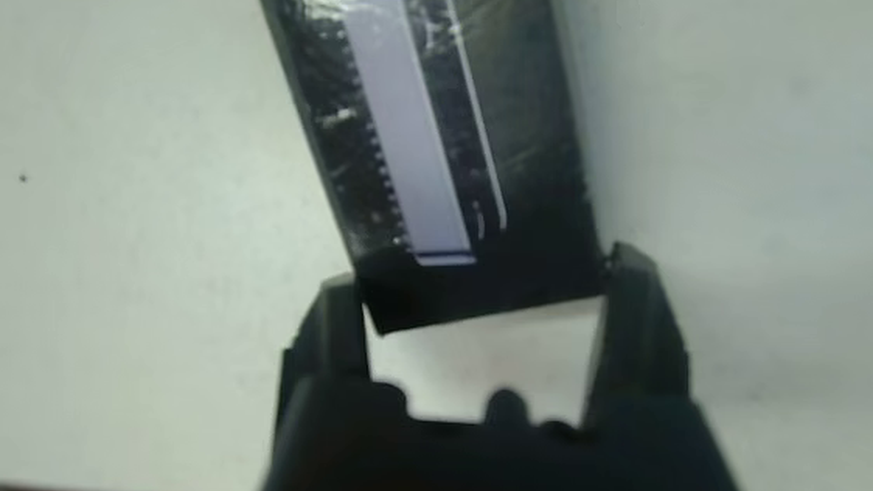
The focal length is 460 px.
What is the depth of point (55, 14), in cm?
13.3
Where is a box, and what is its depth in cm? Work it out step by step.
Pixel: (415, 38)
Edge pixels: (308, 135), (566, 82)
Size in pixels = √((566 - 308)² + (135 - 82)²) = 263 px
Real size ≈ 5.3 cm
Distance from the camera = focal length × real size / size in pixels = 460 × 5.3 / 263 = 9.3 cm
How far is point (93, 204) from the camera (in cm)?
13.8
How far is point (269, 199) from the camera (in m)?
0.128
